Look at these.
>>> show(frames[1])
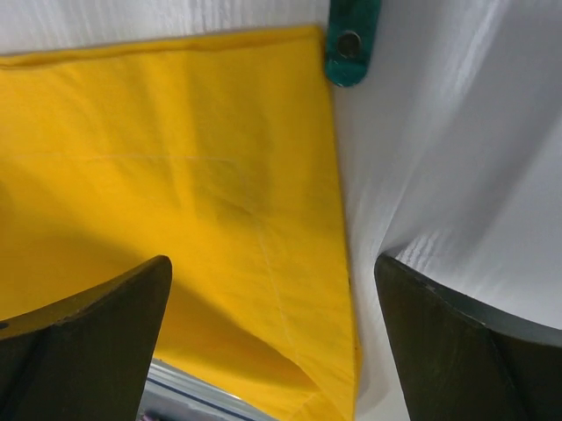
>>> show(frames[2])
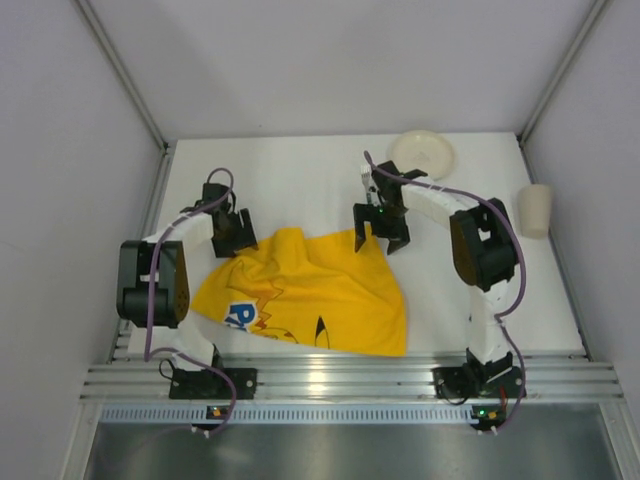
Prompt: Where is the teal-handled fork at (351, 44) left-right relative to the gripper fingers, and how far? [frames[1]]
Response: 2.2 centimeters right

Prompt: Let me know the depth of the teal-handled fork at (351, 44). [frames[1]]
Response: about 8.9 centimeters

